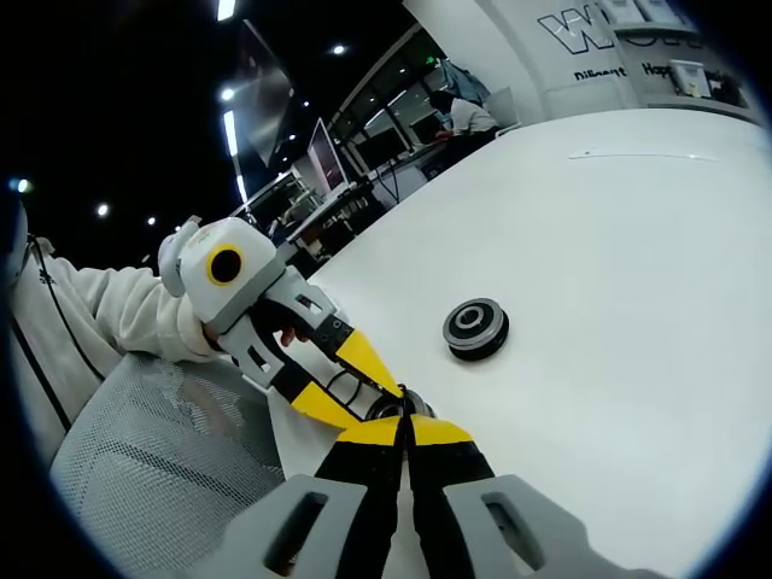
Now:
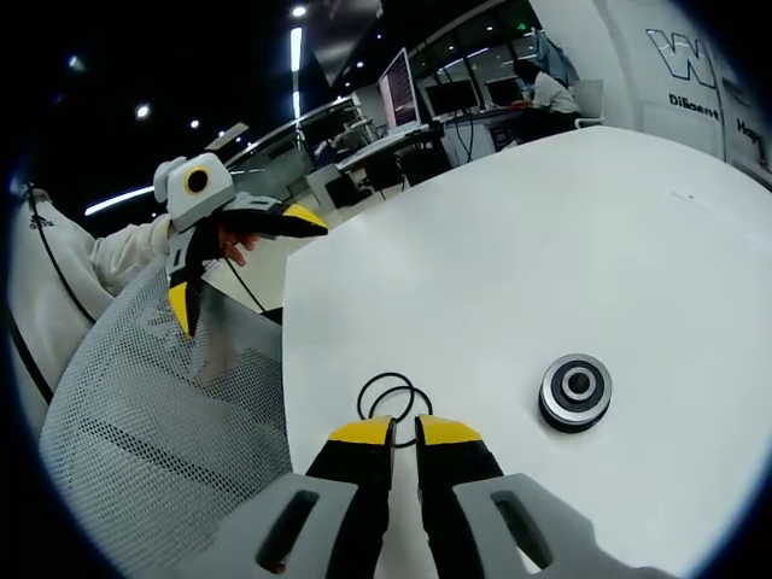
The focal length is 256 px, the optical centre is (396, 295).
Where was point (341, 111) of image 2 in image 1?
[285, 187]
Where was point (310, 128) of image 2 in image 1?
[259, 210]
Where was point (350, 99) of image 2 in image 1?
[290, 173]
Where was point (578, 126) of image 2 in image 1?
[497, 137]
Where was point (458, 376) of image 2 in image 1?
[389, 355]
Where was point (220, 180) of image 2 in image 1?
moved
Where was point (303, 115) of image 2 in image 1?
[250, 198]
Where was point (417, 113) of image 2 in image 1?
[344, 174]
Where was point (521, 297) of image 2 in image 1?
[431, 287]
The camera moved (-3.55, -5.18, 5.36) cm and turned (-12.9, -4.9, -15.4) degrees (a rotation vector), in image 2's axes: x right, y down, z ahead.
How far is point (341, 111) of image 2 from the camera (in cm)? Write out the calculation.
Same point in image 1: (285, 187)
Lens distortion: too large to triangulate
Depth ≈ 364.8 cm
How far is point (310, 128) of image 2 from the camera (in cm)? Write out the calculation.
Same point in image 1: (259, 210)
Lens distortion: too large to triangulate
Depth ≈ 346.5 cm
